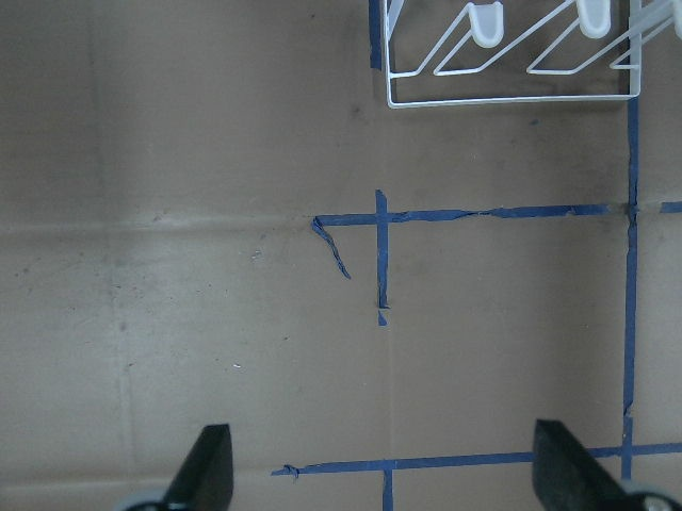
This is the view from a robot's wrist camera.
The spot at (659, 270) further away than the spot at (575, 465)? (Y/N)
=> Y
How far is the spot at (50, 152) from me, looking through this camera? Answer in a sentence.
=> From the viewpoint of this photo, the spot at (50, 152) is 442 mm away.
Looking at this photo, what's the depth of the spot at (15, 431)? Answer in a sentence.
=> The spot at (15, 431) has a depth from the camera of 464 mm.
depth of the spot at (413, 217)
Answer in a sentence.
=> The z-distance from the camera to the spot at (413, 217) is 458 mm.
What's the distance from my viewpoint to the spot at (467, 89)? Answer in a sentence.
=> The camera sees the spot at (467, 89) at a depth of 447 mm.
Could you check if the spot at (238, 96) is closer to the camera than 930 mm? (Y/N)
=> Y
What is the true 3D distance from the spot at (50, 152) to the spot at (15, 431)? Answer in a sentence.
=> The direct distance between the spot at (50, 152) and the spot at (15, 431) works out to 266 mm.
